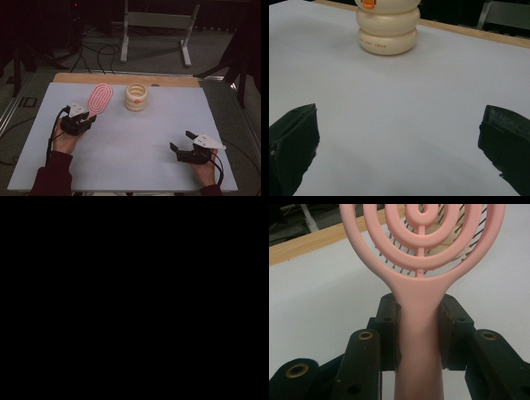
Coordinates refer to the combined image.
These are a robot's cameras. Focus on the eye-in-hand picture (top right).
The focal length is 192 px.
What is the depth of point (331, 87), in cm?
25.3
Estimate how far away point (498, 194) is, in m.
0.146
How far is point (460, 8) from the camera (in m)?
1.518
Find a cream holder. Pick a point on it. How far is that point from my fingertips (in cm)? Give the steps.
Where the fingertips would meet: pixel (394, 114), depth ≈ 11.2 cm
Cream holder: pixel (389, 25), depth ≈ 27.4 cm
Ahead = object depth - fingertip depth = 27.4 - 11.2 = 16.2 cm
Right of the fingertips ≈ 0.6 cm
Down from the fingertips ≈ -11.9 cm
Distance = √(ahead² + right² + down²) = √(16.2² + 0.6² + (-11.9)²) = 20.1 cm
